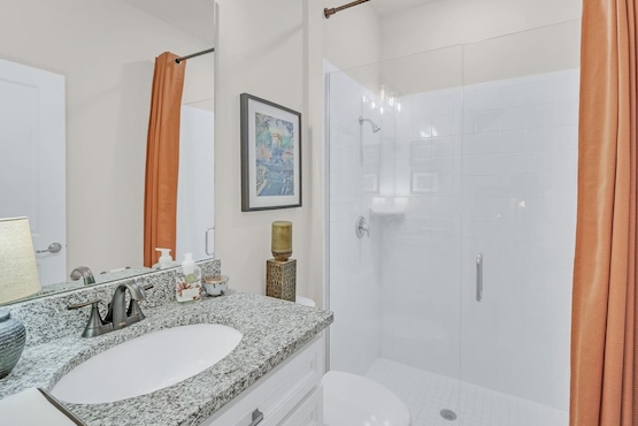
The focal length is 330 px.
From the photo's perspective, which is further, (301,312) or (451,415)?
(451,415)

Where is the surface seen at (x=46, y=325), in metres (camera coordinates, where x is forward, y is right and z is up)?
(0.82, -0.66, -0.27)

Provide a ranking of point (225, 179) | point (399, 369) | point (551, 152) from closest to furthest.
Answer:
1. point (225, 179)
2. point (551, 152)
3. point (399, 369)

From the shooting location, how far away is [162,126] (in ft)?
3.56

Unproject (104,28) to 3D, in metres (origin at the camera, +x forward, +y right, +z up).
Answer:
(0.91, -0.60, 0.51)

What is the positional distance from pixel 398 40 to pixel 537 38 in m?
0.93

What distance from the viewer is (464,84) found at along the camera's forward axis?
2.03 metres

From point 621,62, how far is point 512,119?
0.92 metres

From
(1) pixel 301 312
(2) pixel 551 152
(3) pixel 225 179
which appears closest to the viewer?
(1) pixel 301 312

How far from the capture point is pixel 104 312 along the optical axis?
934 millimetres

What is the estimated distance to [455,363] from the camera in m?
2.04

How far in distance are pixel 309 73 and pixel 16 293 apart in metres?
1.51

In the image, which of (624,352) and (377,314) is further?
(377,314)

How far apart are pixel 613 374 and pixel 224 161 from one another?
5.05 ft

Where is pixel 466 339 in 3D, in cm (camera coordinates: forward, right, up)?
(207, 93, -79)

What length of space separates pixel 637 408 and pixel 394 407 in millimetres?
805

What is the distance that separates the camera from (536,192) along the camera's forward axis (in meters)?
1.90

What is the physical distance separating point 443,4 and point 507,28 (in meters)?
0.48

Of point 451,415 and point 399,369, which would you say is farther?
point 399,369

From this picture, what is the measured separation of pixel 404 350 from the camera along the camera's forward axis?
222cm

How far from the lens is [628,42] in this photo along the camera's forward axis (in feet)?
3.41

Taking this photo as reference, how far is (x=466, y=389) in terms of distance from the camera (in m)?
2.03

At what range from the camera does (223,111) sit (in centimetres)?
128
